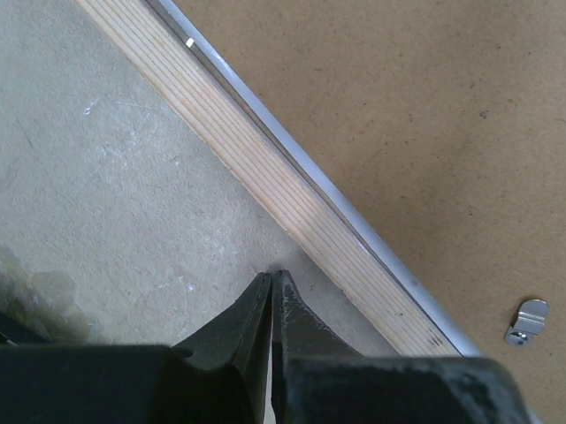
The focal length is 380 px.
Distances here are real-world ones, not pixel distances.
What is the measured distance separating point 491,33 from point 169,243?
13.2cm

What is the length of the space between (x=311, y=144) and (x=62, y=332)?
13.1cm

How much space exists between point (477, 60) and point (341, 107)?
1.74 inches

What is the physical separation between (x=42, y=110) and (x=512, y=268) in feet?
0.595

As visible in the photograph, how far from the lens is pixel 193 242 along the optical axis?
0.488 feet

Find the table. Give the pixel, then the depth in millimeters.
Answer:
(46,159), 144 millimeters

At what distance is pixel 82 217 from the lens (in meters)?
0.149

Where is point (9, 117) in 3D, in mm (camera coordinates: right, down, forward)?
(-100, -35, 141)

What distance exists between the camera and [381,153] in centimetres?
13.1

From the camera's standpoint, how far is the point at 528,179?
12.6 cm

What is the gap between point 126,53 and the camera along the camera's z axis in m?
0.113

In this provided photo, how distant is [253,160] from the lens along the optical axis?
12.0 cm

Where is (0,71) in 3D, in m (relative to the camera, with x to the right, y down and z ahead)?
(-0.100, -0.050, 0.137)

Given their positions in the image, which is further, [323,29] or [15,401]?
[323,29]

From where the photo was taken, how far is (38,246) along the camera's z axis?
153 millimetres

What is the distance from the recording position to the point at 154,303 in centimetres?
15.6

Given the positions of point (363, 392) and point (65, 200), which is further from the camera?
point (65, 200)

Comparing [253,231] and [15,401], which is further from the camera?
[253,231]
